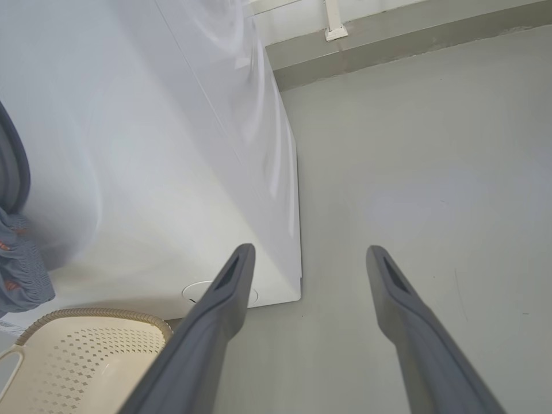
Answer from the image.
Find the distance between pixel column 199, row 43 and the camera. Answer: I'd say 9.4 inches.
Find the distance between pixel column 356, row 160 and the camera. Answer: I'd say 23.4 inches.
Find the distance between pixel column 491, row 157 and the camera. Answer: I'd say 18.9 inches.
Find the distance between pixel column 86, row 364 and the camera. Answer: I'd say 18.8 inches.
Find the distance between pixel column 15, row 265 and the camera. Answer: I'd say 11.7 inches.
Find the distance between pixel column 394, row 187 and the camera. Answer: I'd say 20.4 inches.
